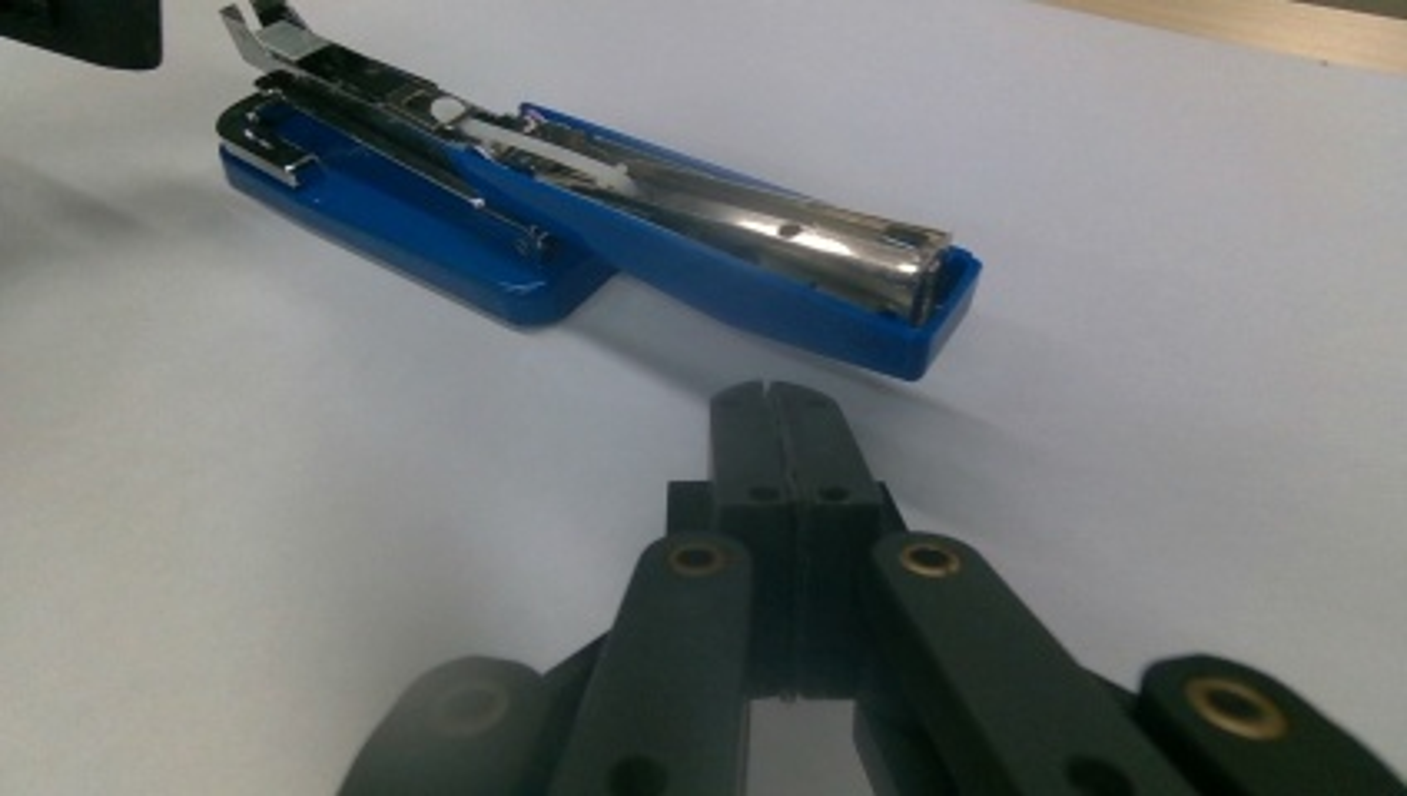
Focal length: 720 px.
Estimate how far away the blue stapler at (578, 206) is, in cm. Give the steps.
Real size ≈ 4.5 cm
Endpoints: (538, 322), (605, 132)
Size in pixels = sqrt((605 - 538)^2 + (322 - 132)^2) = 201 px
Distance from the camera = focal length * real size / size in pixels = 720 * 4.5 / 201 = 16.1 cm
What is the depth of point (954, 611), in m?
0.06
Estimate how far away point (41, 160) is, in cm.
22.7
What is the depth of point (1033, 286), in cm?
16.8
